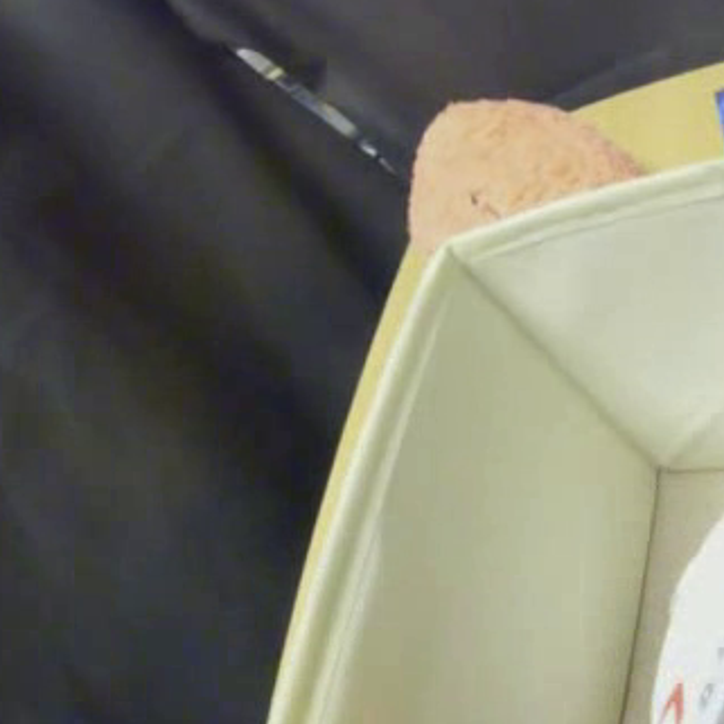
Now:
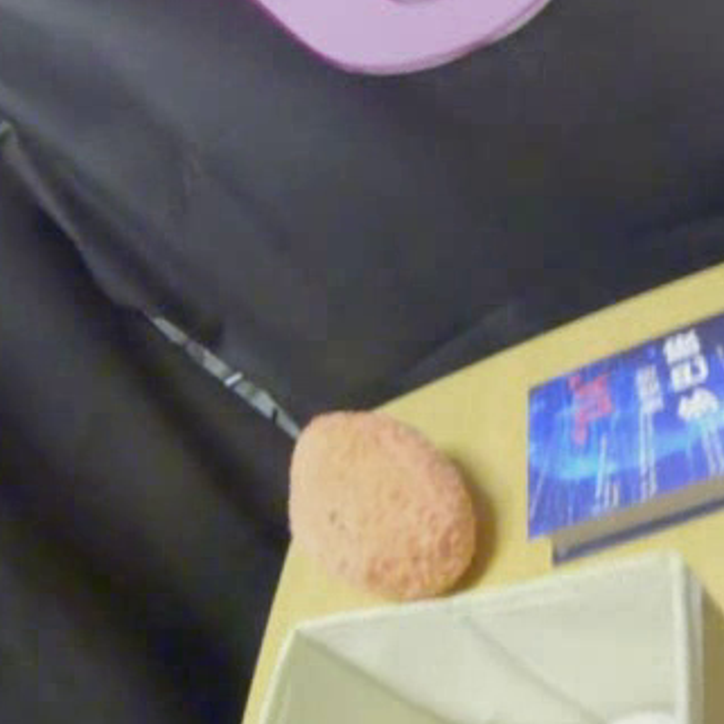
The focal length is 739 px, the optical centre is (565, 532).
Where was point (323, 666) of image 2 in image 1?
[480, 313]
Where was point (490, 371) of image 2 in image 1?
[651, 92]
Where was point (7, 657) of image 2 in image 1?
[40, 415]
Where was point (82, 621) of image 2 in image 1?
[137, 372]
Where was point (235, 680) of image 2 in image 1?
[319, 449]
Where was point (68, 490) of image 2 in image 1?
[133, 226]
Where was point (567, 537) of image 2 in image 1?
out of view
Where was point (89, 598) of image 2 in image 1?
[148, 346]
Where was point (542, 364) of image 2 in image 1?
out of view
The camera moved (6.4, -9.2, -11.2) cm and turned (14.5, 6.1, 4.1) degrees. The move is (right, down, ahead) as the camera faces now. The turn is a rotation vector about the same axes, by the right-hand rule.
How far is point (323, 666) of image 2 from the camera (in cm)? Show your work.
Match in image 1: (480, 313)
Lens distortion: too large to triangulate
Depth by eye ≈ 33.7 cm
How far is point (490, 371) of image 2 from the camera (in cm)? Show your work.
Match in image 1: (651, 92)
Lens distortion: too large to triangulate
Depth by eye ≈ 71.5 cm
